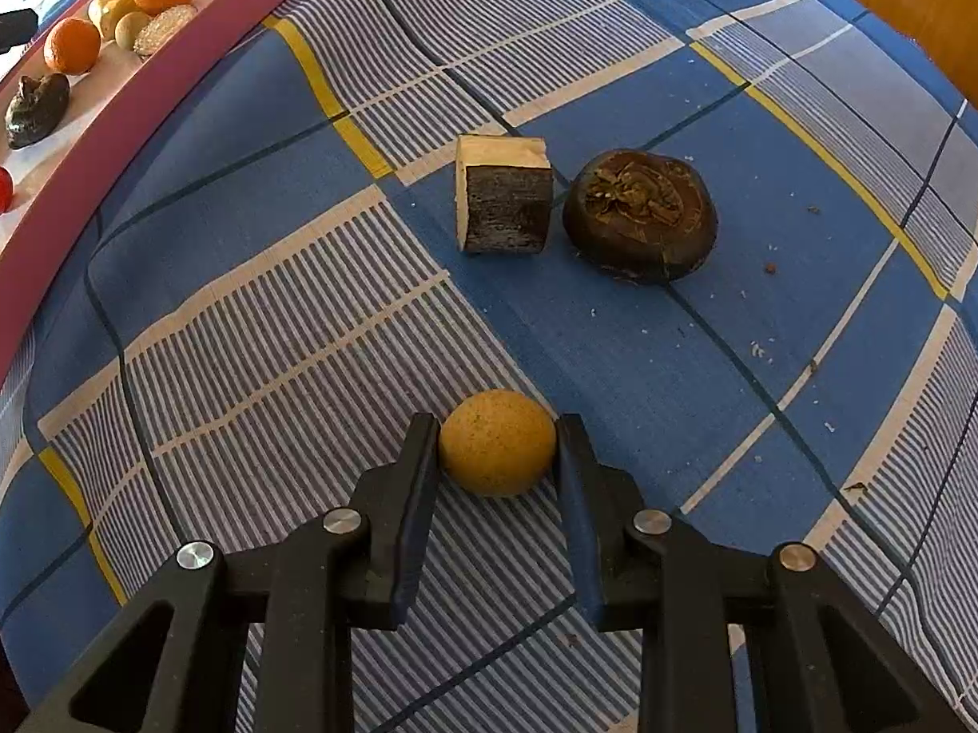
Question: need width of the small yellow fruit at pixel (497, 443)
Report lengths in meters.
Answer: Probably around 0.026m.

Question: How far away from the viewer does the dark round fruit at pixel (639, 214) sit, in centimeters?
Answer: Around 12.8cm.

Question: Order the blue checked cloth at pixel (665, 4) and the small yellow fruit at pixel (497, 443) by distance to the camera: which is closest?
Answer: The closer one is the small yellow fruit.

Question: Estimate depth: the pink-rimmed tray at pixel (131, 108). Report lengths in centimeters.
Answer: 14.7cm or so.

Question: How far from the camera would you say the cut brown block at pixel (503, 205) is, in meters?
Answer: Looks like 0.122m.

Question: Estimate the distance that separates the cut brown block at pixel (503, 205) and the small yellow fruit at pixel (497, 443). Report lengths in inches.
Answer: ~2.3in

